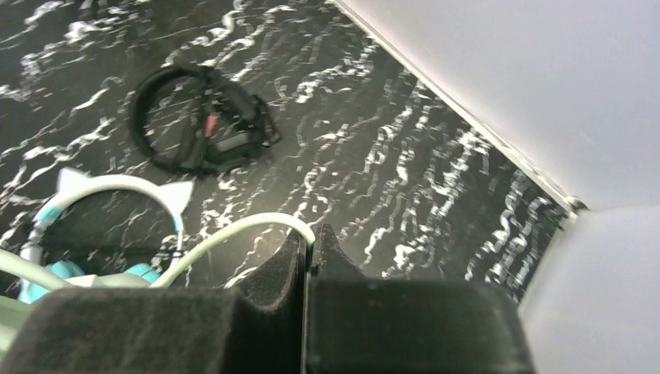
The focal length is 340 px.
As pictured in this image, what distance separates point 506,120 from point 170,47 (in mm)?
601

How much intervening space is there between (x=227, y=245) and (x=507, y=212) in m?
0.503

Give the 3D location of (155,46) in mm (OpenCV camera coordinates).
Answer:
(-275, -225, 524)

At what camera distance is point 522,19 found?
18.97 inches

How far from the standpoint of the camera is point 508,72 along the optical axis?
55.7cm

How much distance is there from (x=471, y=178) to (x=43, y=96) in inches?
27.28

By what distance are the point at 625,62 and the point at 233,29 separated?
577mm

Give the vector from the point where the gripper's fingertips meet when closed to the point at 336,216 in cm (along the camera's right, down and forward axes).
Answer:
(1.7, 2.4, 39.6)

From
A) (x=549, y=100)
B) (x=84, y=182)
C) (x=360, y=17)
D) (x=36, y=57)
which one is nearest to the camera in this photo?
(x=84, y=182)

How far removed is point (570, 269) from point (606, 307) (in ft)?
0.356

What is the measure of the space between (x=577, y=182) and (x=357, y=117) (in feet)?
1.474

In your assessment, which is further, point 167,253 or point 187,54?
point 187,54

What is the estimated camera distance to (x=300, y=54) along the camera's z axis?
1.918 feet

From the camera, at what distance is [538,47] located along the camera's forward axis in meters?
0.498

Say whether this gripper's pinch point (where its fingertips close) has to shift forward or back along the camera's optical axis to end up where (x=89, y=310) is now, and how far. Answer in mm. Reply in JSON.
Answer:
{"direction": "back", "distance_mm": 116}

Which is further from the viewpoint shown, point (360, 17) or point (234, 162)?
point (360, 17)

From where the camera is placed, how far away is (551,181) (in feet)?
2.203

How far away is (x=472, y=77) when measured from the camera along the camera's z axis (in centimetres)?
60.4

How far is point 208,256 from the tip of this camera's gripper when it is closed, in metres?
0.384

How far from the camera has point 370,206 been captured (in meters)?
0.563

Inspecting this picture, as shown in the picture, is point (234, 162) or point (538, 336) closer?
point (234, 162)

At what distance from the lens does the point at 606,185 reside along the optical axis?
2.009 feet

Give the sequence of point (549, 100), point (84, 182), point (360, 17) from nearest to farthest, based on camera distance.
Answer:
point (84, 182) → point (549, 100) → point (360, 17)

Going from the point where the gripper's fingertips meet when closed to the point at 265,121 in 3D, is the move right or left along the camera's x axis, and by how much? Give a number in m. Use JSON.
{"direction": "left", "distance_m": 0.086}

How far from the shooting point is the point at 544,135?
0.609m

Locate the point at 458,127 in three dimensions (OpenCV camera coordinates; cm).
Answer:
(24.4, -12.0, 64.0)

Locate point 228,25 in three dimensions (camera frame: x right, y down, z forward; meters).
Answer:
(-0.171, -0.276, 0.561)
